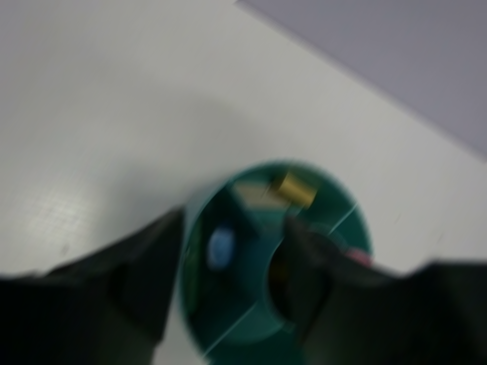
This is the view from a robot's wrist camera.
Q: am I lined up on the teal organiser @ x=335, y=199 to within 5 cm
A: No.
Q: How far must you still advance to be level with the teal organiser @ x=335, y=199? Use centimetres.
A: I'd say 6.0 cm.
